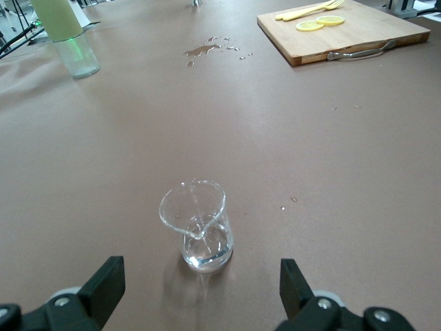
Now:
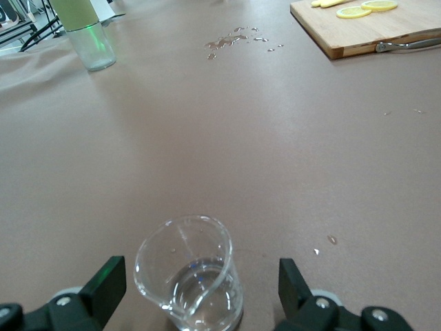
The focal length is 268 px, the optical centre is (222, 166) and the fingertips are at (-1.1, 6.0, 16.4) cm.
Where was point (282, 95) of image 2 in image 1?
[253, 96]
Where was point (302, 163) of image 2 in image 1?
[270, 148]
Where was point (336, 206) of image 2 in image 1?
[296, 177]
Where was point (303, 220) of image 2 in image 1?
[272, 187]
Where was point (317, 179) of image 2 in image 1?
[282, 159]
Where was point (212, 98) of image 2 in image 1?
[194, 101]
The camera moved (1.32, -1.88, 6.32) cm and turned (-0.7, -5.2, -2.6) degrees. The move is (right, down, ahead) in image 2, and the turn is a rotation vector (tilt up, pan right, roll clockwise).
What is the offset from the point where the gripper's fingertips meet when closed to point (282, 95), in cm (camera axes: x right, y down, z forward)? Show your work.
Match in image 1: (253, 96)
Lens distortion: small
Without the rotation = (253, 96) rotated by (0.7, 5.2, 2.6) degrees = (281, 93)
Shift in y = 93 - 95 = -2 px, too small to triangulate
Depth ≈ 34.0 cm
Right of the camera = (x - centre x) · depth / focal length = (282 - 222) · 34.0 / 268 = 7.6 cm
Down from the camera = (y - centre y) · depth / focal length = (95 - 166) · 34.0 / 268 = -9.0 cm
From the fingertips = (right, down, depth) - fingertips = (7.6, -9.0, 34.0) - (-1.1, 6.0, 16.4) = (8.7, -15.0, 17.6) cm
Is that point where the fingertips would close? no
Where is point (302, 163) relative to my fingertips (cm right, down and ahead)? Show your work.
Match in image 1: (270, 148)
Lens distortion: small
Without the rotation = (270, 148) rotated by (0.7, 5.2, 2.6) degrees = (297, 147)
Shift in y = 147 - 163 = -16 px
Pixels from centre = 147 - 166 = -19 px
Depth = (focal length · move down - pixels from centre · move ahead) / shift = (268 · (-1.88) - (-19) · 6.32) / (-16) = (-503.84 - (-120.08)) / (-16) = -383.76 / (-16) = 24.0 cm
Right of the camera = (x - centre x) · depth / focal length = (302 - 222) · 24.0 / 268 = 7.2 cm
Down from the camera = (y - centre y) · depth / focal length = (163 - 166) · 24.0 / 268 = -0.3 cm
From the fingertips = (right, down, depth) - fingertips = (7.2, -0.3, 24.0) - (-1.1, 6.0, 16.4) = (8.3, -6.3, 7.6) cm
Is that point where the fingertips would close? no
